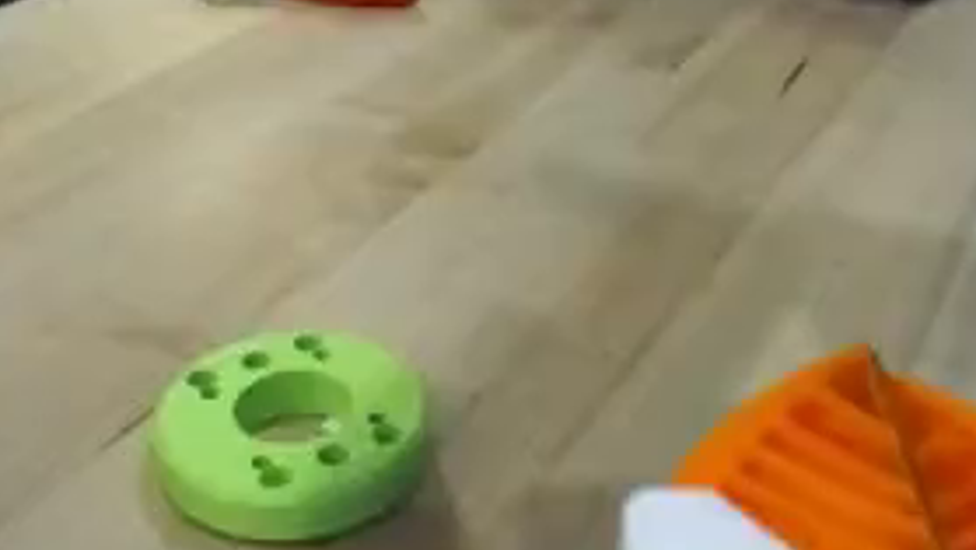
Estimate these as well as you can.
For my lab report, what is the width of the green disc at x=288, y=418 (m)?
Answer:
0.085 m.
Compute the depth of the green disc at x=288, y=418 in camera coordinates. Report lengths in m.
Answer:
0.432 m.
